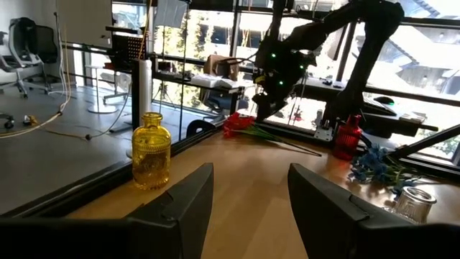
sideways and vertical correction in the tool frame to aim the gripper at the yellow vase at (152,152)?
5.5 in left, then 4.0 in down.
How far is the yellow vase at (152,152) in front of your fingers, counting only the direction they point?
9.6 in.
